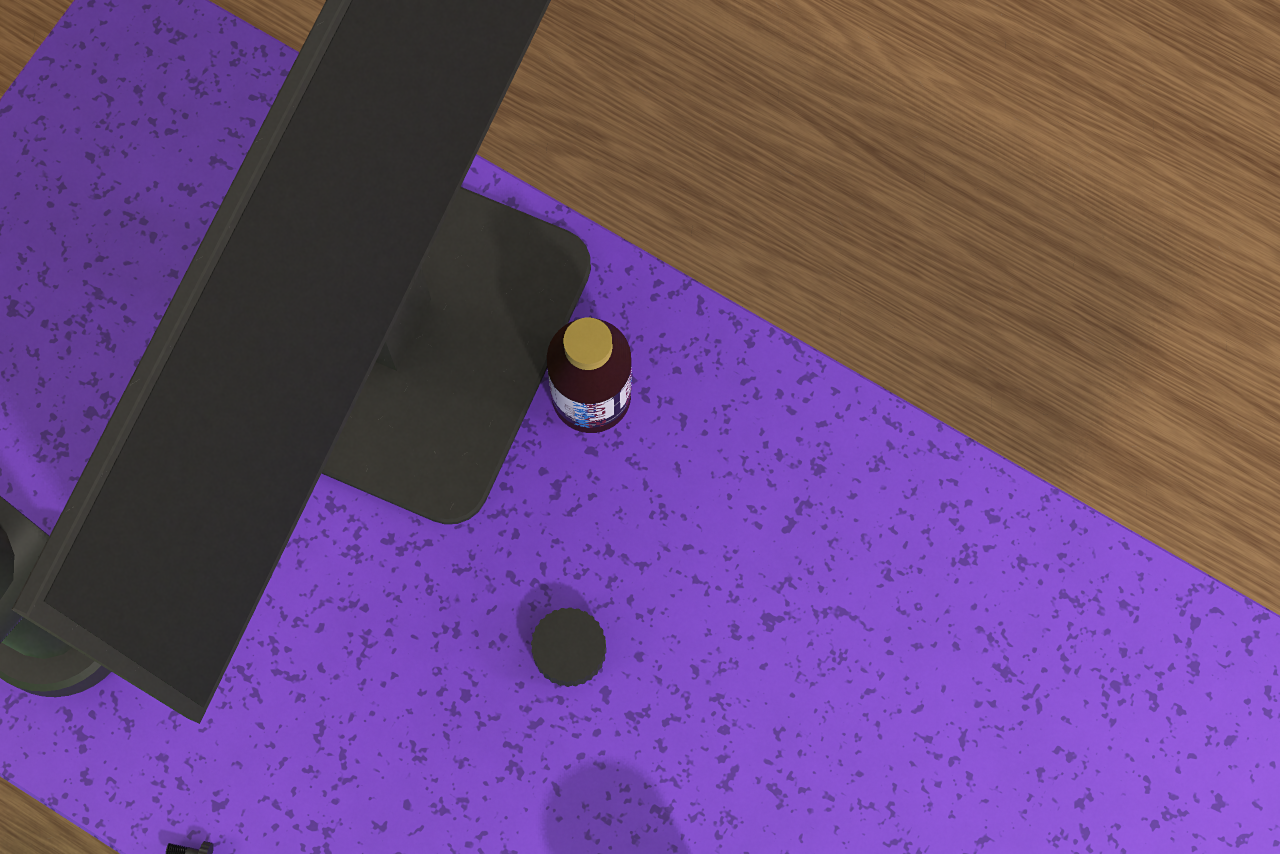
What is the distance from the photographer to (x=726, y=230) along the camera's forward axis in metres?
2.380

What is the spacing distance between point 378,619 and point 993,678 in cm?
40.2

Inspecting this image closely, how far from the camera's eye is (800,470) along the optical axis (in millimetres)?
1389

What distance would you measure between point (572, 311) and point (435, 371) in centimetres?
10.1

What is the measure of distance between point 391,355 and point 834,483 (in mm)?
305

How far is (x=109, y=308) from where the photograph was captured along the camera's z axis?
1417 millimetres

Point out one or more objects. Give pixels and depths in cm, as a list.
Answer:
- cap (568, 647): 133.4 cm

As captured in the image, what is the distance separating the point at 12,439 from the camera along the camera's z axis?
1392 mm

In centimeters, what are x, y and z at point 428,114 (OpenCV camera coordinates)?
(-11.9, -17.5, 117.1)

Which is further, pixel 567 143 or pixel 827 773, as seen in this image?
pixel 567 143

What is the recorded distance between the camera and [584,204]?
2.388m

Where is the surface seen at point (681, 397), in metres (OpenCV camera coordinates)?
(0.028, -0.020, 1.402)

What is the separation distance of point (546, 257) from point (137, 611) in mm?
482

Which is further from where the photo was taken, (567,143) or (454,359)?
(567,143)

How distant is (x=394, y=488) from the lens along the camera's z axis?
1374 mm

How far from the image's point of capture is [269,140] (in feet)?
3.063

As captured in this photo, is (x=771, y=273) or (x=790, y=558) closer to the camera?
(x=790, y=558)

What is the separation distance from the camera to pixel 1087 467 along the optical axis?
90.93 inches
